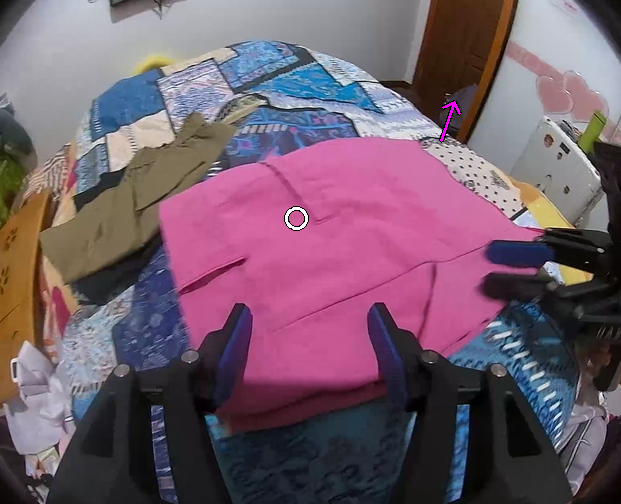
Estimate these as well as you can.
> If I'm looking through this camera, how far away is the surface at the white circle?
around 161 mm
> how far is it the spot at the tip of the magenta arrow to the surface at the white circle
around 1945 mm
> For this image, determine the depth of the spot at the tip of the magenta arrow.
around 1355 mm
